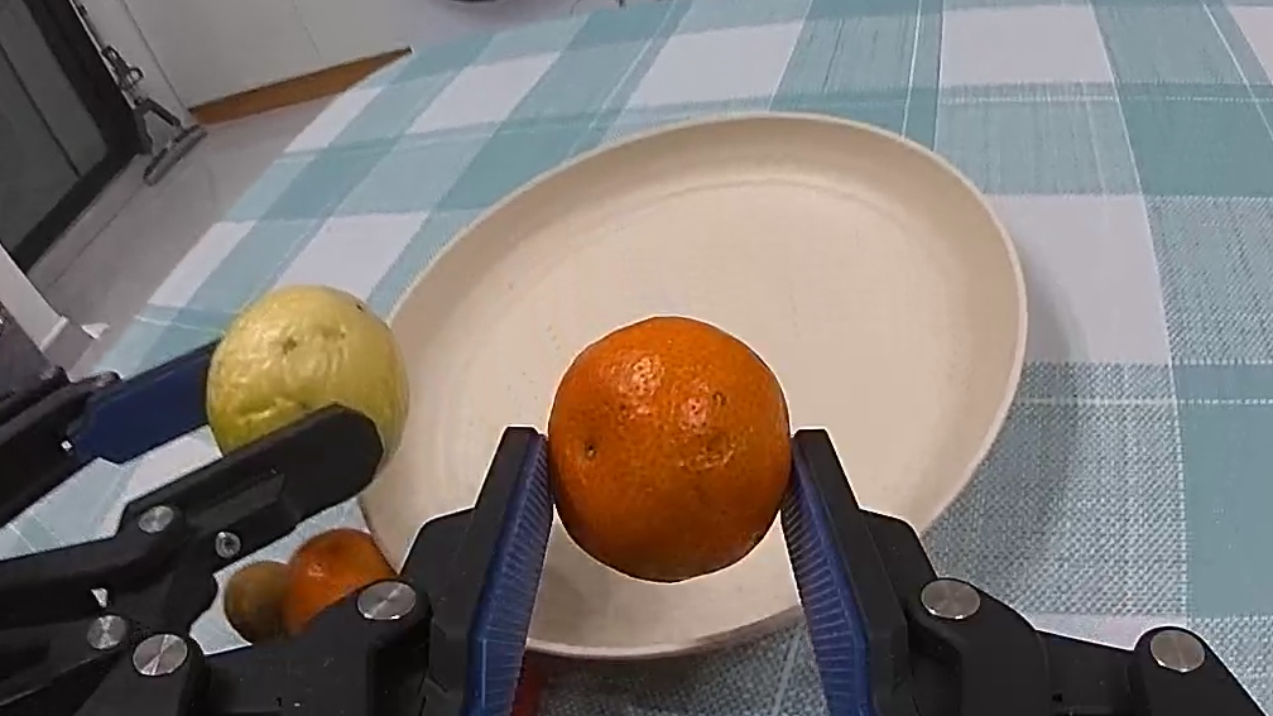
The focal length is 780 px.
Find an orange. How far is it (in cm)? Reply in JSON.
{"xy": [669, 445], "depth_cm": 10.4}
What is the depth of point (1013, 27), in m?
0.325
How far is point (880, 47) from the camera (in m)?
0.344
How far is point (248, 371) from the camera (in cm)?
14.2
